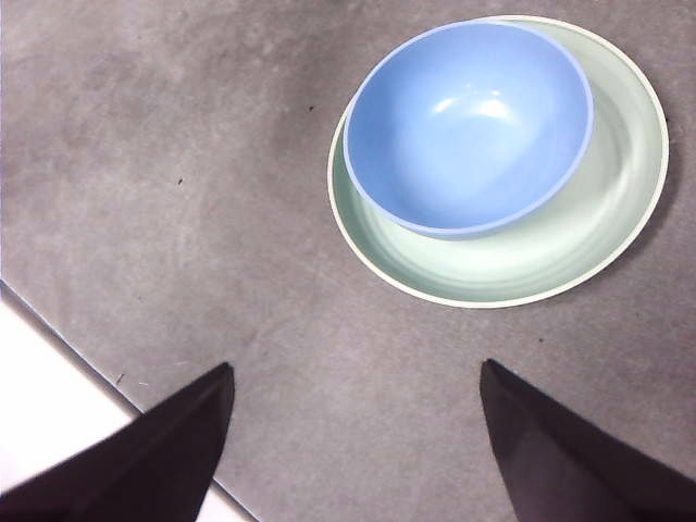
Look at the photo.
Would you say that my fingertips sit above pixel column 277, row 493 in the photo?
Yes.
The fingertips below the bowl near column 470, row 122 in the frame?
Yes.
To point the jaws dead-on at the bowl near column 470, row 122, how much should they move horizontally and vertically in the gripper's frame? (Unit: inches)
Right by 3.1 inches; up by 1.5 inches.
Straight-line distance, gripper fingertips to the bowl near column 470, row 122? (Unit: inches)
10.3 inches.
